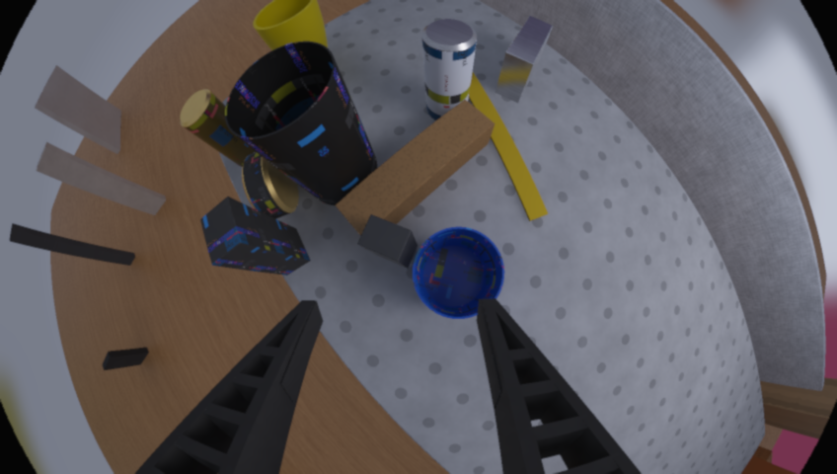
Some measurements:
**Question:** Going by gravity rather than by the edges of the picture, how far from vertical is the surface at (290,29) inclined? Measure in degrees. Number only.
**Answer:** 2

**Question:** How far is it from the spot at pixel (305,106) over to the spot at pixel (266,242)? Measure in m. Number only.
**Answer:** 0.150

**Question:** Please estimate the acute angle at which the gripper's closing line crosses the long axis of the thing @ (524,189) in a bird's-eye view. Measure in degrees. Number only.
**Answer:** 72

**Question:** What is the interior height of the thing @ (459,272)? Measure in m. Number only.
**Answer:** 0.069

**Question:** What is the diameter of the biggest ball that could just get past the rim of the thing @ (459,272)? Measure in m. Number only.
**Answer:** 0.075

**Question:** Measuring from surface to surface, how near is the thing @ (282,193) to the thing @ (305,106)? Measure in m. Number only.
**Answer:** 0.013

